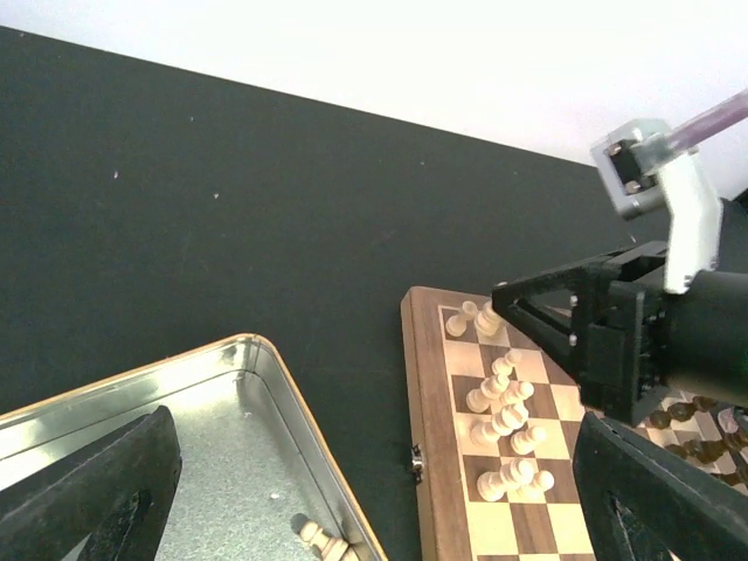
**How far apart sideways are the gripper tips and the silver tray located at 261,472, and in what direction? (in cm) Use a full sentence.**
The arm's lateral step to align the jaws with the silver tray located at 261,472 is 7.5 centimeters to the left.

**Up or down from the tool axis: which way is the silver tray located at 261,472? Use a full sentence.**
In the gripper's own frame, pointing straight at the silver tray located at 261,472 requires the gripper to move down.

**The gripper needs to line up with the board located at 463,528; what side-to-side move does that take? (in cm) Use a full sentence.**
The left/right gap between the gripper fingers and the board located at 463,528 measures 5.3 centimeters to the right.

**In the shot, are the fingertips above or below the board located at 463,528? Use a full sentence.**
In the shot, the fingertips are above the board located at 463,528.

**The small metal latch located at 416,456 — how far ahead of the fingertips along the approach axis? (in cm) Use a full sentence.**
Counting only the direction the gripper points, the small metal latch located at 416,456 is ahead of the jaw tips by 16.0 centimeters.

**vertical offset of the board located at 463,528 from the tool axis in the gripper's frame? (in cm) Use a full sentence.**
The TCP, moving up or down in the gripper frame to center on the board located at 463,528, needs to go 19.2 centimeters down.

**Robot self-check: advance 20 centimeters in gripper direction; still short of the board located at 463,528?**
no

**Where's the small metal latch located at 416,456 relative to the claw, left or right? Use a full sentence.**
The small metal latch located at 416,456 lies to the gripper's right.

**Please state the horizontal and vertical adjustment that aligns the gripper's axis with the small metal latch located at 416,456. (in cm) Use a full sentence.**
In the gripper's own frame, pointing the fingers straight at the small metal latch located at 416,456 calls for a shift of 2.5 centimeters to the right and 17.1 centimeters down.

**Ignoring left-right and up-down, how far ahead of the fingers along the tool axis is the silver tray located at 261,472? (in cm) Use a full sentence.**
Ignoring sideways offset, the silver tray located at 261,472 is ahead of the fingertips along the tool axis by 13.7 centimeters.

